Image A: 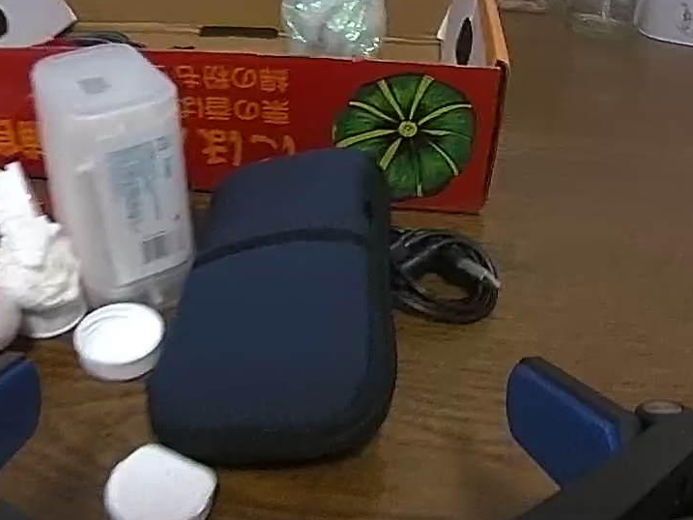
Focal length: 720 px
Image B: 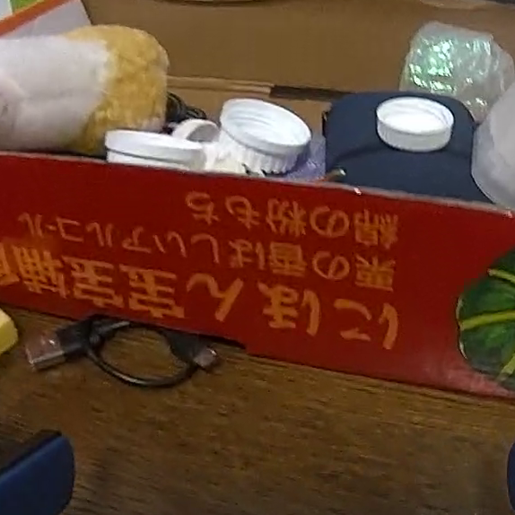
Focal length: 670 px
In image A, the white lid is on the left.
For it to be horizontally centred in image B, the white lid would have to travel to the left.
